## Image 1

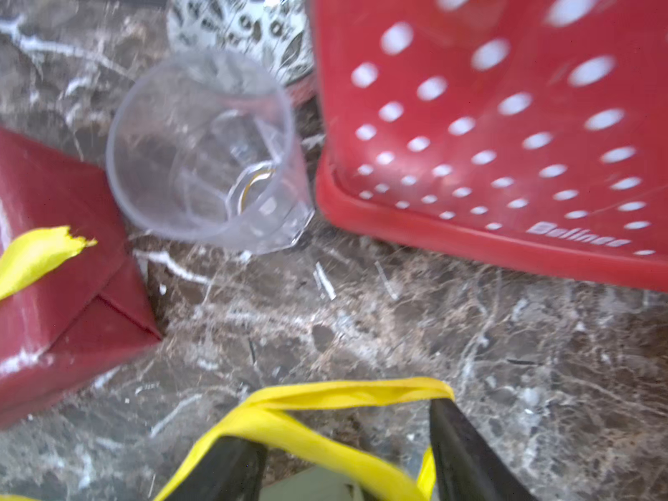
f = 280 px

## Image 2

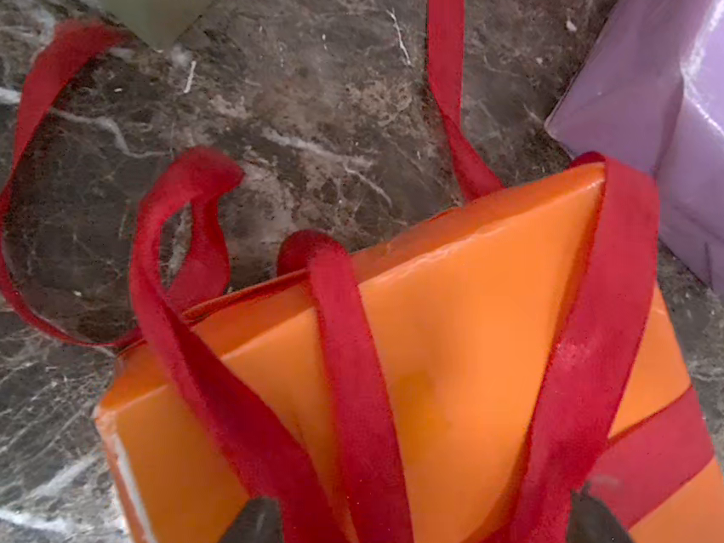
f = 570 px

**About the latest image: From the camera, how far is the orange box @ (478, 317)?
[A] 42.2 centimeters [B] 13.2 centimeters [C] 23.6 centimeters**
[B] 13.2 centimeters

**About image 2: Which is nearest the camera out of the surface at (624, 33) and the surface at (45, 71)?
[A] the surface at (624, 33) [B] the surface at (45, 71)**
[B] the surface at (45, 71)

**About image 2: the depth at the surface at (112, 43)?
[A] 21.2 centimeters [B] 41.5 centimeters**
[A] 21.2 centimeters

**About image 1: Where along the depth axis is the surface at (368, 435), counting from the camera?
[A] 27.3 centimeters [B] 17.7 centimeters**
[B] 17.7 centimeters

